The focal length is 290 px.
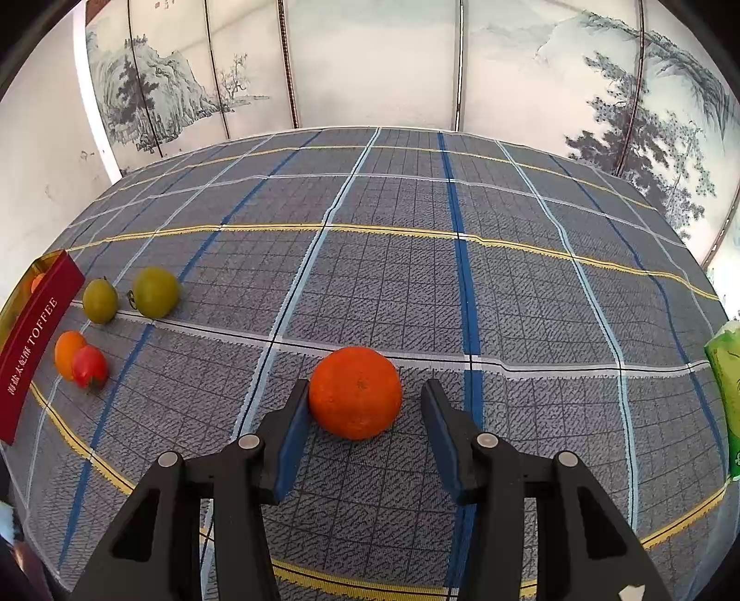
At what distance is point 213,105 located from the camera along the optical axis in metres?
0.842

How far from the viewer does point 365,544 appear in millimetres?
85

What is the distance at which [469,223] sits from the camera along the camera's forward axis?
215mm

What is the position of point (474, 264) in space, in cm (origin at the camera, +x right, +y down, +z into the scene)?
(7.2, -3.4, 18.2)

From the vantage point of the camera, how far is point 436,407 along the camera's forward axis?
95 millimetres

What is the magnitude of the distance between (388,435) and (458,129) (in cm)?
83.2

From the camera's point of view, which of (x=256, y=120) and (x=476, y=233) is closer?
(x=476, y=233)

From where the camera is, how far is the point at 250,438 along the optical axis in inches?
2.92

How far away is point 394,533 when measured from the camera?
0.087 m

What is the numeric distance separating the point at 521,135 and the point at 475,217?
636 millimetres

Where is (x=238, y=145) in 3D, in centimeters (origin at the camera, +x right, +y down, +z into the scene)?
(-24.9, -32.7, 43.9)

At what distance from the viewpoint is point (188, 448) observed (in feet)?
0.358

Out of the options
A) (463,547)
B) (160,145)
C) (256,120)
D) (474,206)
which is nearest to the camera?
(463,547)

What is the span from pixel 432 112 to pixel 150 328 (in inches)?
32.59

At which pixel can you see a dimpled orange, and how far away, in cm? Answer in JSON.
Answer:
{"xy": [355, 392], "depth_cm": 9.9}

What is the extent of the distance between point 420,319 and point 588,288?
0.456ft

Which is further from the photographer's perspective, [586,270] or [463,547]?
[586,270]

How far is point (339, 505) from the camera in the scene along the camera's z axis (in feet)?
0.314
